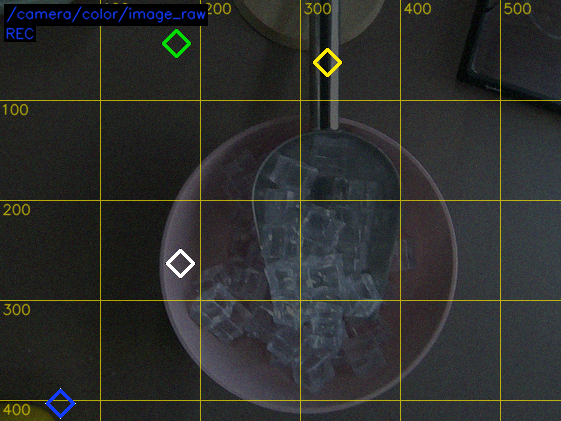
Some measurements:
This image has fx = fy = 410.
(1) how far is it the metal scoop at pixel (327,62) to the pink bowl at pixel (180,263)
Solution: 16.4 cm.
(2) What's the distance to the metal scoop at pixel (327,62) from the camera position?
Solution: 24.3 cm.
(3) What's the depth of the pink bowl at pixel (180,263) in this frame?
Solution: 28.3 cm.
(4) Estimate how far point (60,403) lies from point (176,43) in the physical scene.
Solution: 32.7 cm.
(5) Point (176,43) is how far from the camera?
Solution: 36.1 cm.
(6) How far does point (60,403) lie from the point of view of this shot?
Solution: 34.3 cm.
